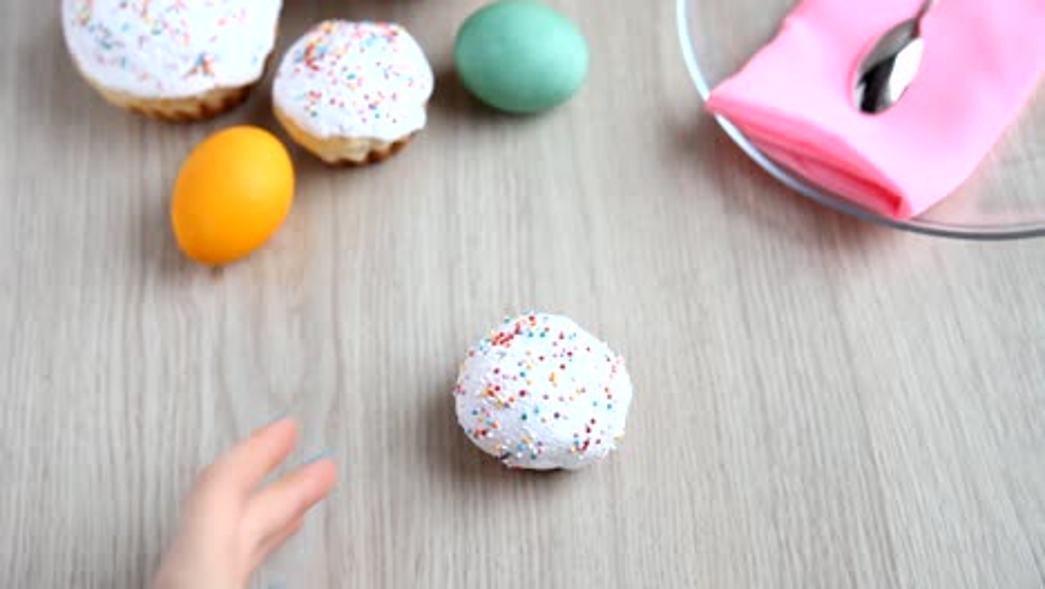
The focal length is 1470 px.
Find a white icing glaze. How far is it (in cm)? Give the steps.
Position in the image: (543, 393)
Edges: (458, 380), (628, 407)
Size in the image = sqrt((628 - 458)^2 + (407 - 380)^2) = 172 px
True size ≈ 6.2 cm
Depth = focal length * true size / size in the image = 1470 * 6.2 / 172 = 53.0 cm
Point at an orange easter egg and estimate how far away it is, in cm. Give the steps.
Position in the image: (233, 195)
Edges: (190, 257), (271, 134)
Size in the image = sqrt((271 - 190)^2 + (257 - 134)^2) = 147 px
True size ≈ 5.6 cm
Depth = focal length * true size / size in the image = 1470 * 5.6 / 147 = 56.0 cm
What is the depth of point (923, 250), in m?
0.589
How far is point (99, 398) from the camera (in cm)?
56.5
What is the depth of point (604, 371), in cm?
53.9
